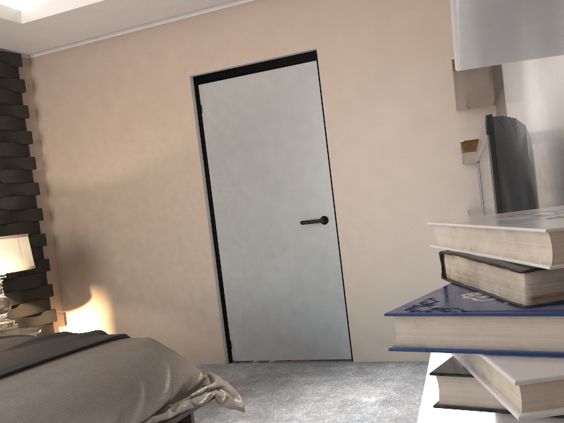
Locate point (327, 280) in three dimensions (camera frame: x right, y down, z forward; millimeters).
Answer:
(312, 473, 4264)

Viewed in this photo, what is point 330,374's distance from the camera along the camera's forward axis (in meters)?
3.93

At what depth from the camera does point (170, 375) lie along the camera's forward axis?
2.75m

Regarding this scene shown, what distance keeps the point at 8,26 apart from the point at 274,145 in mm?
1947

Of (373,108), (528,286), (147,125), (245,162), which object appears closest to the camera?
(528,286)

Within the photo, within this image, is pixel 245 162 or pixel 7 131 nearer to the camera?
pixel 245 162

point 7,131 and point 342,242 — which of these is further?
point 7,131

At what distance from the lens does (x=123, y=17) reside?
445 centimetres

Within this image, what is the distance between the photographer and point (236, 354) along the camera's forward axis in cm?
463

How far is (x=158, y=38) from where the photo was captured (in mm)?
4693

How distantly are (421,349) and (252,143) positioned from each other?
4.12m

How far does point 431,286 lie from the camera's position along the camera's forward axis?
389 centimetres

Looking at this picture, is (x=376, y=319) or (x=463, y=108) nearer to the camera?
(x=463, y=108)

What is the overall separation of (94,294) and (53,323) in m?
0.41

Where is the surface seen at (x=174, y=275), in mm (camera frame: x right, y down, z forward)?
(-798, 480, 4762)

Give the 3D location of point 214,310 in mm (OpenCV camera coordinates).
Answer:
(-485, 724, 4622)

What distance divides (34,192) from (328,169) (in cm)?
237

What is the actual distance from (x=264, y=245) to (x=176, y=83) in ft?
4.39

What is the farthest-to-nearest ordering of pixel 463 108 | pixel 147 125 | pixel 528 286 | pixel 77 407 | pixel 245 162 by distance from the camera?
pixel 147 125
pixel 245 162
pixel 463 108
pixel 77 407
pixel 528 286

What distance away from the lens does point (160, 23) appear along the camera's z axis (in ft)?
15.3

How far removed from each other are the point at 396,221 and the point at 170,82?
6.45 ft

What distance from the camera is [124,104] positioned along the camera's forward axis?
4.87 meters

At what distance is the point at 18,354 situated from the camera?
258cm
